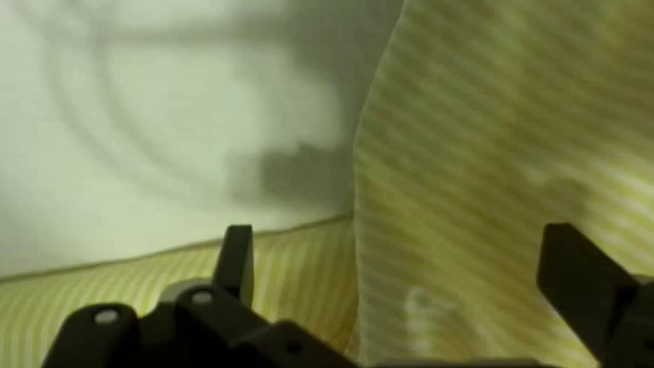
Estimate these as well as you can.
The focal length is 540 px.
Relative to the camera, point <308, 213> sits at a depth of 28.1 centimeters.
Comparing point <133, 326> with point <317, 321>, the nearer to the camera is point <133, 326>.
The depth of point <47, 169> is 27.7 centimeters.
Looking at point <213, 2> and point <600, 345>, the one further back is point <213, 2>.
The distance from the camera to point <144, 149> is 27.0 centimeters.
